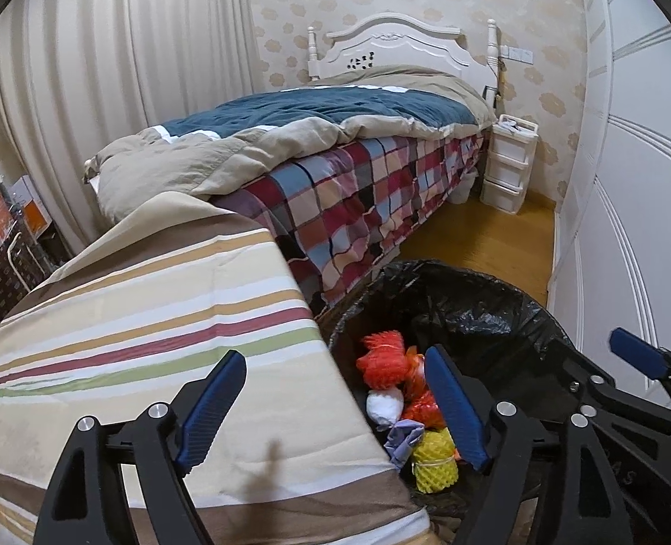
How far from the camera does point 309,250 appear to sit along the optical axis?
0.548 metres

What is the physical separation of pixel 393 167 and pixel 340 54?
6.149 ft

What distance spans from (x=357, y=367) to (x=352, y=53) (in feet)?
7.742

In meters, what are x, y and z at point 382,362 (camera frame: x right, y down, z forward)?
(0.047, 0.089, 0.270)

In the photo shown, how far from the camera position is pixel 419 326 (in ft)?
1.091

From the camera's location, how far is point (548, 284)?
3.309 feet

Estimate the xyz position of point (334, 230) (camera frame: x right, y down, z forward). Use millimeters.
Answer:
(-2, -88, 590)

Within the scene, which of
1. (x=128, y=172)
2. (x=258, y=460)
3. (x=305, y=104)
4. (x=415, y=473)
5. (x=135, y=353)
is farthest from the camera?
(x=305, y=104)

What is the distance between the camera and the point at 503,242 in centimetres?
128.4

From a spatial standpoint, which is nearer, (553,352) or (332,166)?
(553,352)

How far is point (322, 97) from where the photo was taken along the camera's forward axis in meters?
1.081

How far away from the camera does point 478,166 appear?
5.073 ft

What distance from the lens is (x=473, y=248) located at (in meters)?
1.258

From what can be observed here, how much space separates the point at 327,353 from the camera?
0.558 feet

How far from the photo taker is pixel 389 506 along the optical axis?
0.096m

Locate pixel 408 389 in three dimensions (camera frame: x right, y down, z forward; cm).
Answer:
(8.0, 12.7, 28.2)

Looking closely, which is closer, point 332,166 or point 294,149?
point 294,149

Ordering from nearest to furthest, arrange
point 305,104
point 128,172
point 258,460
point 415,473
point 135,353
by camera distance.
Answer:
point 258,460
point 135,353
point 415,473
point 128,172
point 305,104

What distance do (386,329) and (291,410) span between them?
0.669 ft

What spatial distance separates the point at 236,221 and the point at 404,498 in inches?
11.28

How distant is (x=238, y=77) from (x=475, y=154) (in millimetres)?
1849

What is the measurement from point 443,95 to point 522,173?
64.2 cm

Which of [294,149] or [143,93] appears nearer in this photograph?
[294,149]
